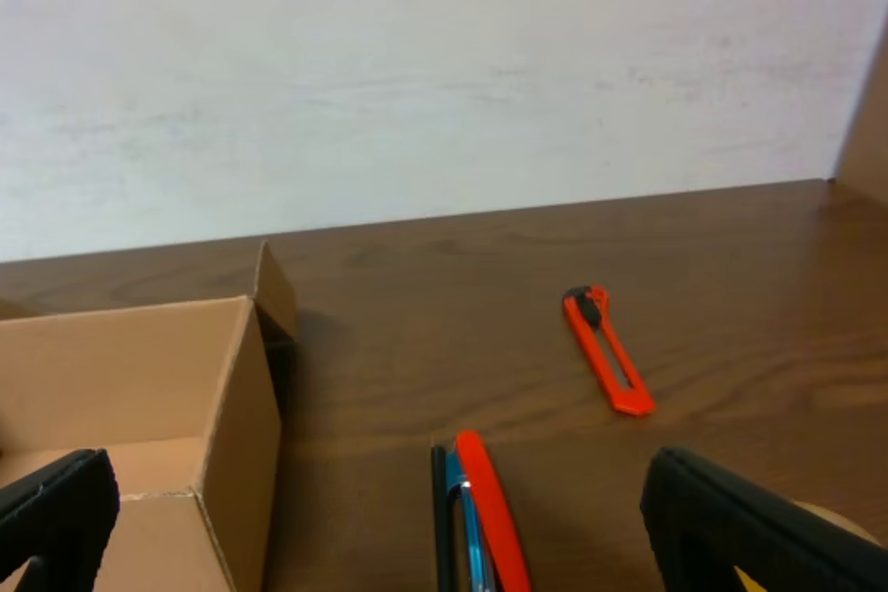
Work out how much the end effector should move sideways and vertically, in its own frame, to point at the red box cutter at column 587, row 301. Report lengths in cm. To center the red box cutter at column 587, row 301 on the tool axis, the gripper moves 17.0 cm to the right and 10.9 cm down.
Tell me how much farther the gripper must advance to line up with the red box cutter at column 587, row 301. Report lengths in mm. 308 mm or so.
